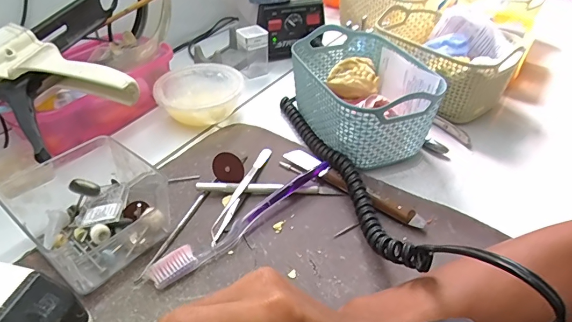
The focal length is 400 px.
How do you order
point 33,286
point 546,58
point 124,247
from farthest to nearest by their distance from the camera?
point 546,58 → point 124,247 → point 33,286

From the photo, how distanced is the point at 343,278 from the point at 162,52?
347 mm

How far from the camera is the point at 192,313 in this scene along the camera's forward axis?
0.174 metres

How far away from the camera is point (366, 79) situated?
18.10 inches

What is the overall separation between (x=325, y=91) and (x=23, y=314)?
289 mm

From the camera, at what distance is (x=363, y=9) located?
2.064 feet

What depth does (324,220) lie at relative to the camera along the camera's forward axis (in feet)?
1.177

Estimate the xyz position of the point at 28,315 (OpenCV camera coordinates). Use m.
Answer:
(-0.142, 0.085, 0.221)

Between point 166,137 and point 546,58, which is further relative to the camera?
point 546,58

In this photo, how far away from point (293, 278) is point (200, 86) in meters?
0.262

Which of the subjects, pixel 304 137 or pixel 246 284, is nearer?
pixel 246 284

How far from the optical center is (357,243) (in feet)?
1.108

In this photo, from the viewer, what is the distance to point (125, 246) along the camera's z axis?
0.321m

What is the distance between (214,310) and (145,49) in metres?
0.361

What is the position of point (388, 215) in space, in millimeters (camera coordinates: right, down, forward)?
(92, 48, 357)

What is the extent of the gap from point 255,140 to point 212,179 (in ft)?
0.242

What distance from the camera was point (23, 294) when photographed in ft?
0.737

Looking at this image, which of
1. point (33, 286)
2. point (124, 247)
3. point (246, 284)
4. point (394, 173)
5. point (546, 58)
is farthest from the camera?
point (546, 58)

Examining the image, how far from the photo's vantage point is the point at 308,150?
0.432m

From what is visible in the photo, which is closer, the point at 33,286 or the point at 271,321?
the point at 271,321

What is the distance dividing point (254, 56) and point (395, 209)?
33.8 centimetres

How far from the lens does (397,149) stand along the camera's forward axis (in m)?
0.400

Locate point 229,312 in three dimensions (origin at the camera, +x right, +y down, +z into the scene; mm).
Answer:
(-25, 67, 177)
